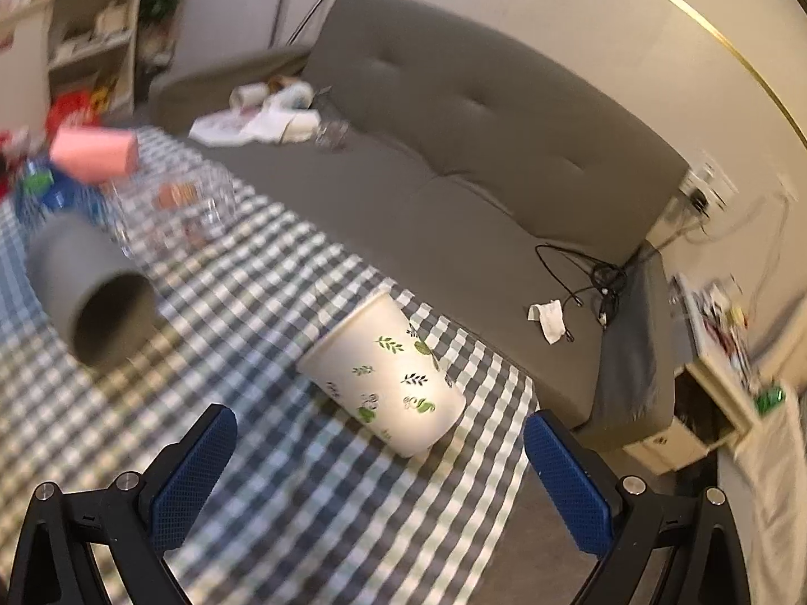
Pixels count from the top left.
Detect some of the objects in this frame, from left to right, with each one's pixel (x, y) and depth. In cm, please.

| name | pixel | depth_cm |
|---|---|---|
| clear plastic container | [185, 207] | 22.0 |
| white paper roll | [254, 94] | 82.6 |
| white paper roll | [303, 126] | 79.7 |
| clear plastic container | [331, 134] | 79.8 |
| white paper cup | [373, 363] | 17.6 |
| crumpled white tissue | [550, 315] | 62.1 |
| black cable | [610, 279] | 80.6 |

